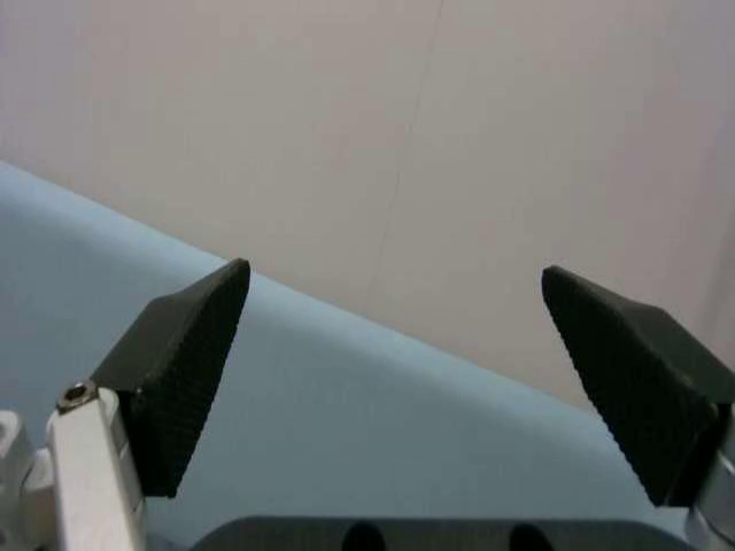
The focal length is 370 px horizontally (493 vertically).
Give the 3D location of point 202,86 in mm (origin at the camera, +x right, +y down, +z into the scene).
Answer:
(-178, -159, 411)

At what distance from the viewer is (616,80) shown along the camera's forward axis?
42.0 cm

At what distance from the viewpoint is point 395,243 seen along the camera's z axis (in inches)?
16.59

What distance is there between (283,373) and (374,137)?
0.220m

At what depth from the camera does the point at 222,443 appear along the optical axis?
31.7 centimetres

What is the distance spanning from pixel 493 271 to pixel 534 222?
6.3 cm

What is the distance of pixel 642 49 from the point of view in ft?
1.376

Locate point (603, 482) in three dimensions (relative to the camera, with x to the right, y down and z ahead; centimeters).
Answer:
(20.8, 13.4, 32.1)

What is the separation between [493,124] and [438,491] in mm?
296

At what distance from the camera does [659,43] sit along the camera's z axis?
0.420m

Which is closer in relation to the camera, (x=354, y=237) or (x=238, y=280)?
(x=238, y=280)

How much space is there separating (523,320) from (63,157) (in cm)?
53.7

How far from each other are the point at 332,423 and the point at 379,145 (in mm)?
231

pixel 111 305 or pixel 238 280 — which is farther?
pixel 111 305

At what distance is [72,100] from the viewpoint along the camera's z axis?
0.411 meters

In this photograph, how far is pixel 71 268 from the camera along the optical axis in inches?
12.50

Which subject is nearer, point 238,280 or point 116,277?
point 238,280

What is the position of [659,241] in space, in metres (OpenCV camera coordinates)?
(0.341, -0.031, 0.425)

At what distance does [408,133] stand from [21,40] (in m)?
0.432

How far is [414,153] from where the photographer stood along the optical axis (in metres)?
0.417

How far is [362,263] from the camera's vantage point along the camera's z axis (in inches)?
16.60
